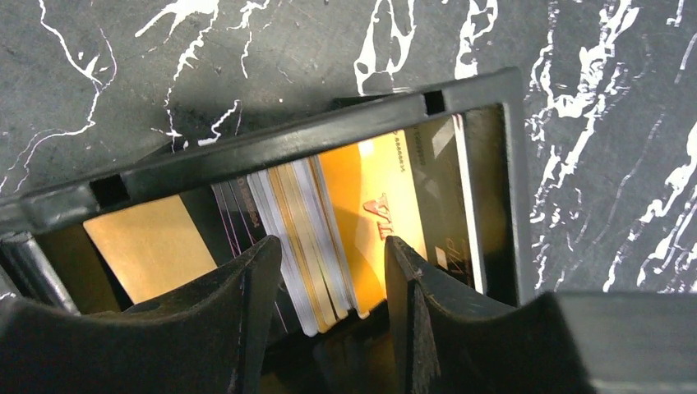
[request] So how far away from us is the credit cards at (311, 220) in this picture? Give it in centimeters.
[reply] 15.7
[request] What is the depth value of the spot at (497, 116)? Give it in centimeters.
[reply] 11.8
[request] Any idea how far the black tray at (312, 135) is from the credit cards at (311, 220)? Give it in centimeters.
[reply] 6.5
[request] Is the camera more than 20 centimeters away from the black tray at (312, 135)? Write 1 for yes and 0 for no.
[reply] 0
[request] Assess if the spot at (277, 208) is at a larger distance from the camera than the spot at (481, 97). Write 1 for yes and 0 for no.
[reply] 1
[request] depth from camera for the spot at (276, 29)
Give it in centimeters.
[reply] 15.9
